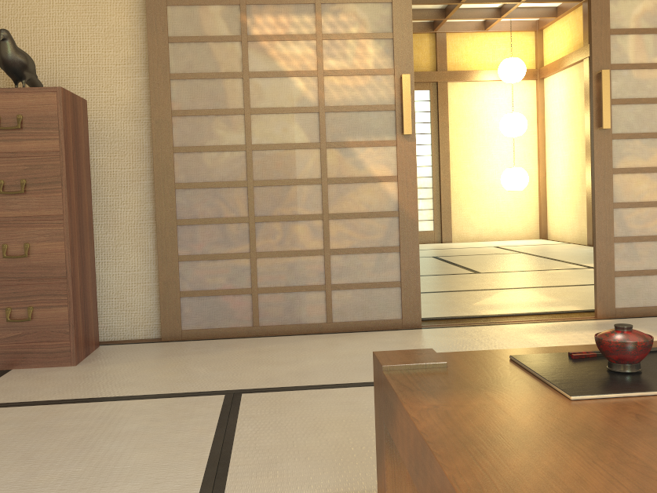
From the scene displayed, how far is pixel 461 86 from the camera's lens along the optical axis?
9577mm

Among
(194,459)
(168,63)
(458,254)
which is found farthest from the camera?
(458,254)

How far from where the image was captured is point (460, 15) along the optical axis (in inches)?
346

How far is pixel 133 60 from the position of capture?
350 cm

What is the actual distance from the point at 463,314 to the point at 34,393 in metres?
2.28

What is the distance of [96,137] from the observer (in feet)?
11.5

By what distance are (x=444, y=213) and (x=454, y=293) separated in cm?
499

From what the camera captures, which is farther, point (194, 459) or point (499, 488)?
point (194, 459)

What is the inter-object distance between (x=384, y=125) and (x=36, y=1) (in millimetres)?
1843

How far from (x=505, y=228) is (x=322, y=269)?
6710 millimetres

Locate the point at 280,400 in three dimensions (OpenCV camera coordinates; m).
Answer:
(-0.16, 0.52, 2.38)

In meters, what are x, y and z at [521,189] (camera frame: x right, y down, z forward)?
(2.54, -0.75, 9.11)

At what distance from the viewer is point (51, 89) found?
292 centimetres

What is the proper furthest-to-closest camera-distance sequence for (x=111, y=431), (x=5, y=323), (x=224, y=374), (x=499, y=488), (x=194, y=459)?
1. (x=5, y=323)
2. (x=224, y=374)
3. (x=111, y=431)
4. (x=194, y=459)
5. (x=499, y=488)

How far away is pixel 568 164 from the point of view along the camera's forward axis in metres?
8.91

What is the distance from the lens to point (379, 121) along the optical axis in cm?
352

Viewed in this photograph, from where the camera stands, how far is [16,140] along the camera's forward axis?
2924 millimetres

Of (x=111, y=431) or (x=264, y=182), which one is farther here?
(x=264, y=182)

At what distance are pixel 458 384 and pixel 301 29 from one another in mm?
2605

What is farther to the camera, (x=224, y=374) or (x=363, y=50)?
(x=363, y=50)

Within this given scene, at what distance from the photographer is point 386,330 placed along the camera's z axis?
355cm

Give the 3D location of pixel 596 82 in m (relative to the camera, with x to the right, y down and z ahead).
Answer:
(1.39, -0.85, 3.58)

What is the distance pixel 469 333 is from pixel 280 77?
1.57 m
